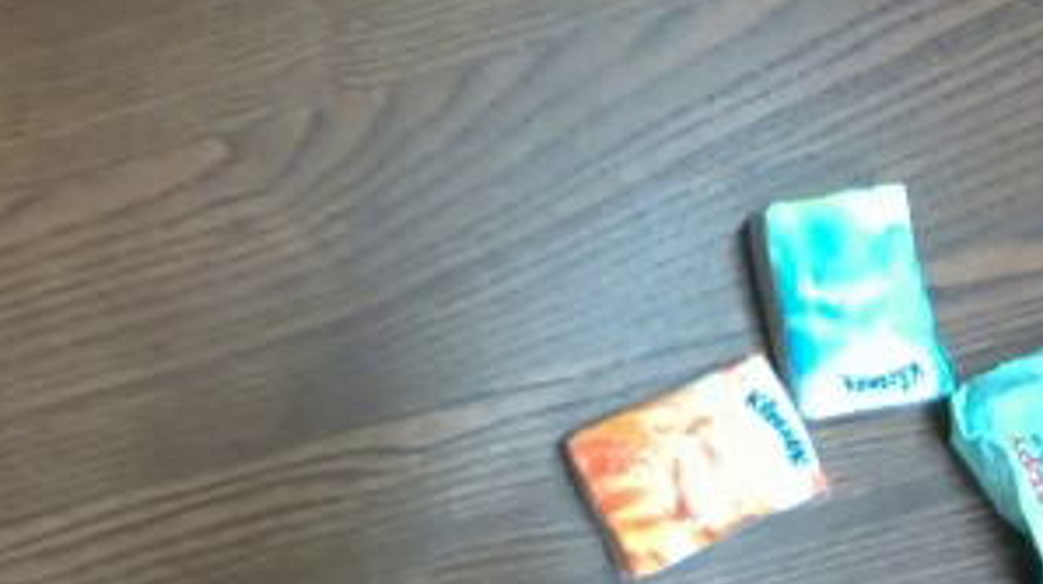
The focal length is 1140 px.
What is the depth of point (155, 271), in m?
0.437
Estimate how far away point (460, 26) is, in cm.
44.1
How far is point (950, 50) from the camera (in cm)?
42.1
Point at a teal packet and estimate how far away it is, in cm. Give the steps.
Pixel: (834, 246)
Edge pixels: (825, 197), (874, 408)
Size in pixels = sqrt((874 - 825)^2 + (408 - 197)^2) = 217 px
True size ≈ 7.3 cm
Depth = focal length * true size / size in pixels = 1140 * 7.3 / 217 = 38.4 cm
